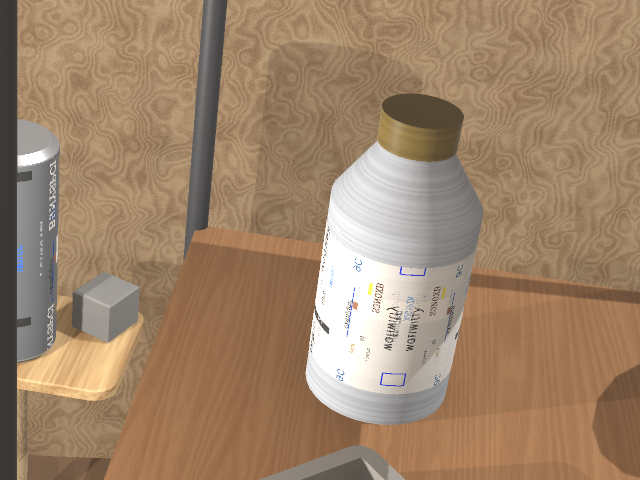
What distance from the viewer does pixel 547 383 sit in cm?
53.7

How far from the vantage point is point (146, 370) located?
0.512 m

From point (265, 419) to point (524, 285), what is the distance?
16.8cm

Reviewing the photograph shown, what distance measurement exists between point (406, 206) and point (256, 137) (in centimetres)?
70.0

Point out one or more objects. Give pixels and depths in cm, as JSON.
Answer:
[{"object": "bottle", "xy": [395, 268], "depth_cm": 46.4}]

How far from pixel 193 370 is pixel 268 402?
0.035m

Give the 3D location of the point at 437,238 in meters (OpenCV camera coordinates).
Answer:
(0.042, -0.001, 0.460)

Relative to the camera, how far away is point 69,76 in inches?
43.48

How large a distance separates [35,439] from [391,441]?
87.9 centimetres

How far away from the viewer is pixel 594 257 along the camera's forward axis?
1.244 metres

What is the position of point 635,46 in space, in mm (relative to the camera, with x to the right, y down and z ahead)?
(279, -171, 1133)

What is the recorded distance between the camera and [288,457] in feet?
1.563

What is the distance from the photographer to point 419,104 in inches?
18.46

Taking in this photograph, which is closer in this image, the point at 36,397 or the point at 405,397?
the point at 405,397

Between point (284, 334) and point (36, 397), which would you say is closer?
point (284, 334)

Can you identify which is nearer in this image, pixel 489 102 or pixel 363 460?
pixel 363 460

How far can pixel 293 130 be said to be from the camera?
45.20 inches

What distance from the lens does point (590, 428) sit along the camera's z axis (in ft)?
1.687
